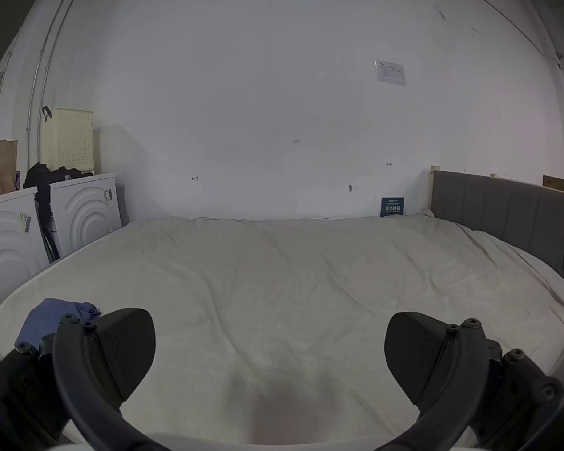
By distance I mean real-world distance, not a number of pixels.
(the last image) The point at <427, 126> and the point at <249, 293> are 150 cm apart.
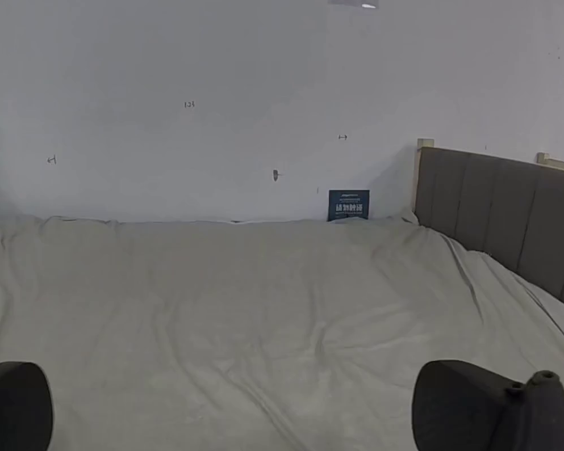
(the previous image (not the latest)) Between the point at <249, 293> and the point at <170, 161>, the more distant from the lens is the point at <170, 161>.
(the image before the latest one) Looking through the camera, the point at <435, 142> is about 112 cm away.
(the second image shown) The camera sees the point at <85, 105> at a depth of 109 cm.
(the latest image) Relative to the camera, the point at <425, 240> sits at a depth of 98 cm.
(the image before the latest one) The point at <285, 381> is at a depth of 27 cm.
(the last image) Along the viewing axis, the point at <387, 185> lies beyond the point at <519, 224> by 67 cm.
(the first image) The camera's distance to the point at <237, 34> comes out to 92 cm.
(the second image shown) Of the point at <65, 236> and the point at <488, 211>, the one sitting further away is the point at <65, 236>.
